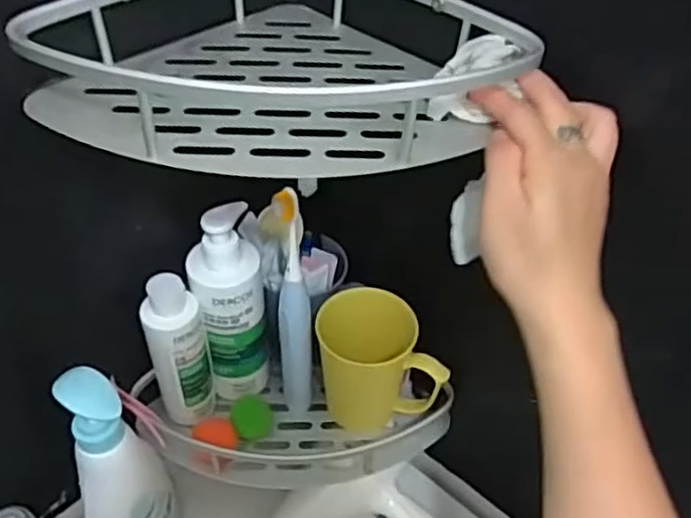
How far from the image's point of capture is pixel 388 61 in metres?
0.445

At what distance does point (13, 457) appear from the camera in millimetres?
558

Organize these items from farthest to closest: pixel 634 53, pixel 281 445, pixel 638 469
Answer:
1. pixel 281 445
2. pixel 634 53
3. pixel 638 469

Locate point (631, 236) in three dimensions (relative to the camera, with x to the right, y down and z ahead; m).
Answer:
(0.180, -0.014, 0.427)

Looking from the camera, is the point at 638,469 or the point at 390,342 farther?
the point at 390,342

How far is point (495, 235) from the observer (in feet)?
1.147

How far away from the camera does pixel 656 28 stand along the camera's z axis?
414 millimetres

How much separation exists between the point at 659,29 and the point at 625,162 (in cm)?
8.0

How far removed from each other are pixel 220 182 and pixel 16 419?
256 mm

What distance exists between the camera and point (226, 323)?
0.560 metres

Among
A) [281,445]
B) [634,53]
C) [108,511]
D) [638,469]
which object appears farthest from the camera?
[281,445]

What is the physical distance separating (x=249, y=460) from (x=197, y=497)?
12.7cm

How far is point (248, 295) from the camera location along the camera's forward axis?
1.814 ft

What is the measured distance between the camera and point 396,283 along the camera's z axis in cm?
71.8

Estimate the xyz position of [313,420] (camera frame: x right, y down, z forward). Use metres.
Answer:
(-0.030, 0.151, 0.629)

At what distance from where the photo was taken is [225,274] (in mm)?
539

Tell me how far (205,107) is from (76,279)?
0.772 feet

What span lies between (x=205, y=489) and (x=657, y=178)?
0.509 metres

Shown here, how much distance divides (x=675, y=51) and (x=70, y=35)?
355 mm

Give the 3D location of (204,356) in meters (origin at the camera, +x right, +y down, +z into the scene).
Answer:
(-0.120, 0.084, 0.581)

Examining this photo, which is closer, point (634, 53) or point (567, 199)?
point (567, 199)

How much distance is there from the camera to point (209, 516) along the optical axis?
67.3 cm

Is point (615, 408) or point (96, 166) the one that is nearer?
point (615, 408)
